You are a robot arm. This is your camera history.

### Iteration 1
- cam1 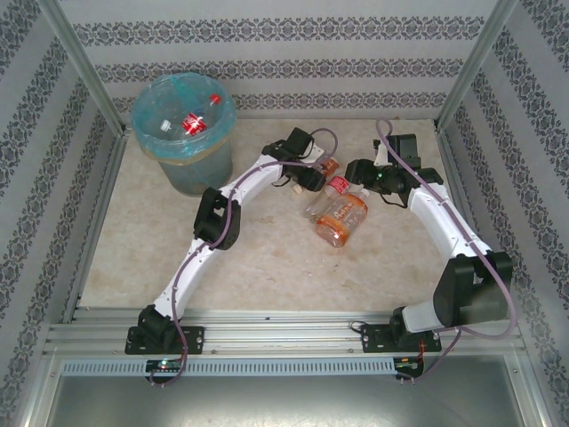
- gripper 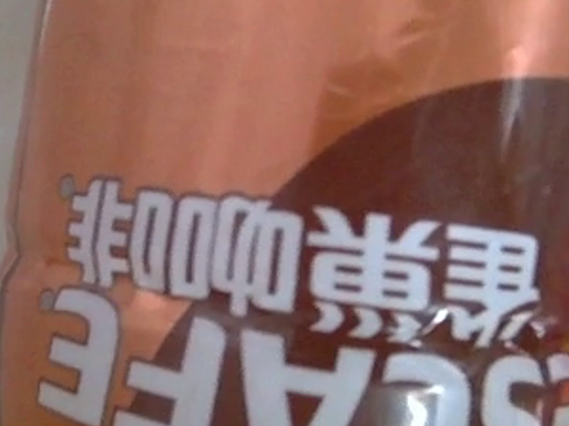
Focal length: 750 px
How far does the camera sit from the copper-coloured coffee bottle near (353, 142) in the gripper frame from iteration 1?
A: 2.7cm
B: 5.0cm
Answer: B

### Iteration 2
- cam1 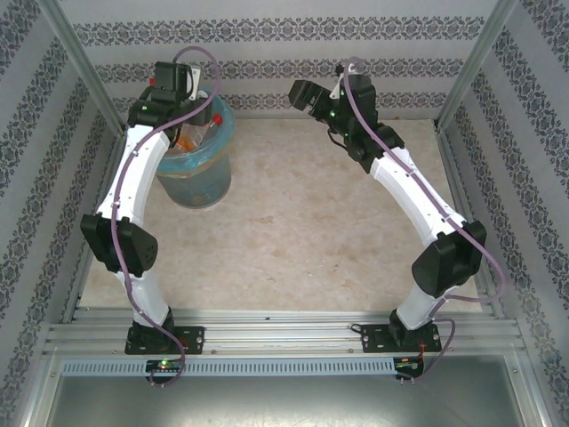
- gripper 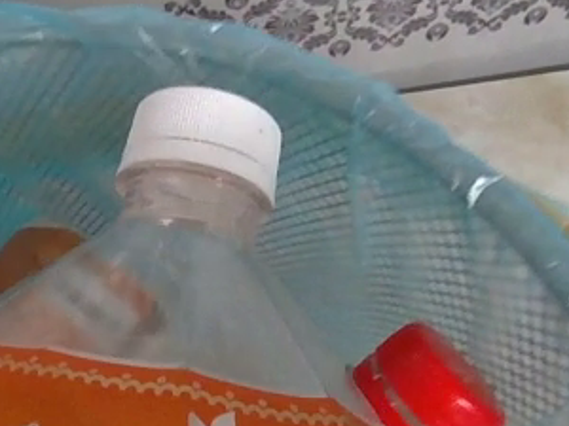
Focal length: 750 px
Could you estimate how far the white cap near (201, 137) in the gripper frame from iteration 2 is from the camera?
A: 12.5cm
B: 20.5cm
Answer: A
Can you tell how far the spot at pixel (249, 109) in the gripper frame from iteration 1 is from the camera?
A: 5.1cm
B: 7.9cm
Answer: A
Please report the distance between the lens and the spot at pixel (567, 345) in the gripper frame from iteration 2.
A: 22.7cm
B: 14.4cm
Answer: B
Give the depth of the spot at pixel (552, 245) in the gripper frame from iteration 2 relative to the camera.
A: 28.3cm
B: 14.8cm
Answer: B
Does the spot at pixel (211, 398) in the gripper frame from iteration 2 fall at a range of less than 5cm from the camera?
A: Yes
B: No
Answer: B
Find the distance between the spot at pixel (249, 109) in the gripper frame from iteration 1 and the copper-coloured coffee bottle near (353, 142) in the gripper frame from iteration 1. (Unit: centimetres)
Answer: 0.7cm
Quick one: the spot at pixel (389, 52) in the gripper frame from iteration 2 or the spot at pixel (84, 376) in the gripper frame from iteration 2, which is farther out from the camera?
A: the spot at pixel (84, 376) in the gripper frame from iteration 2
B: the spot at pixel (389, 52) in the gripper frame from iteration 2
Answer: B
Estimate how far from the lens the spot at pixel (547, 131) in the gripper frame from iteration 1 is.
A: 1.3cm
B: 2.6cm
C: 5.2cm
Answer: C
